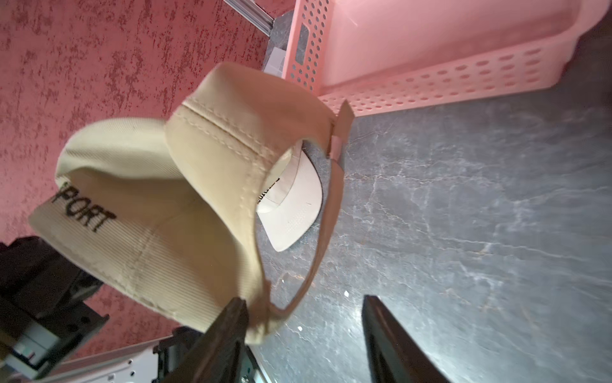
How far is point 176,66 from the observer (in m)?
0.559

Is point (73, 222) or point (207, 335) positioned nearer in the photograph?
point (207, 335)

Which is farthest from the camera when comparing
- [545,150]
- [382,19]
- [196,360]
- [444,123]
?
[382,19]

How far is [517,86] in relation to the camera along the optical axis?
0.201m

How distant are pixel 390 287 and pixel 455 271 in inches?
2.95

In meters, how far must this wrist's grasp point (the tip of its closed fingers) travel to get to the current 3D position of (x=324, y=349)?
0.290

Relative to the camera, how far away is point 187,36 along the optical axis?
56.1 cm

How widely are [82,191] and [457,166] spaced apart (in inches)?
12.85

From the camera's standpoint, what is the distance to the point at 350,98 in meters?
0.286

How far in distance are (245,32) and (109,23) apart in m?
0.325

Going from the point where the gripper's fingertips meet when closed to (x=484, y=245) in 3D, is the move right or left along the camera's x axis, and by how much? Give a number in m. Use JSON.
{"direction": "right", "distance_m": 0.181}

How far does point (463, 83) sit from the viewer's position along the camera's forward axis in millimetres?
210

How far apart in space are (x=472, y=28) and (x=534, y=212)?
199 mm

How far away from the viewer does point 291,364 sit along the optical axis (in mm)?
365

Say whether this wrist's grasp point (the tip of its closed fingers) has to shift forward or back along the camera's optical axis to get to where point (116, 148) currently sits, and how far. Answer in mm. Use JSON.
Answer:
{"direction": "forward", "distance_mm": 32}

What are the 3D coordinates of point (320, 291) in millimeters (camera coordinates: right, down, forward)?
(29, 157, 348)

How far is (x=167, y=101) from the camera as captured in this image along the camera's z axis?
0.566m

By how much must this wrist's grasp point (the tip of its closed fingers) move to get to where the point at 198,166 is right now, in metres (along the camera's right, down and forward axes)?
(-0.050, -0.060, 0.006)

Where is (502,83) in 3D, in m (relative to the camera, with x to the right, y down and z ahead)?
(0.187, -0.090, 0.200)

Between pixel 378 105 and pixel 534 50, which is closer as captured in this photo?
pixel 534 50

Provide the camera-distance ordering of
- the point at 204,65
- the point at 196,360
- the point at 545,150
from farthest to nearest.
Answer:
the point at 204,65, the point at 545,150, the point at 196,360

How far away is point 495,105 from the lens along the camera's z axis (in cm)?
22.4

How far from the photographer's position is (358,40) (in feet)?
1.197

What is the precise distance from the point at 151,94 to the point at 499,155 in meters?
0.691

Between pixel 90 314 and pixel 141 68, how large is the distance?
1.775ft

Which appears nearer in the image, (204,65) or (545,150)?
(545,150)

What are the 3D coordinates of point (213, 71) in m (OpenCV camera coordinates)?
(-0.045, -0.054, 0.108)
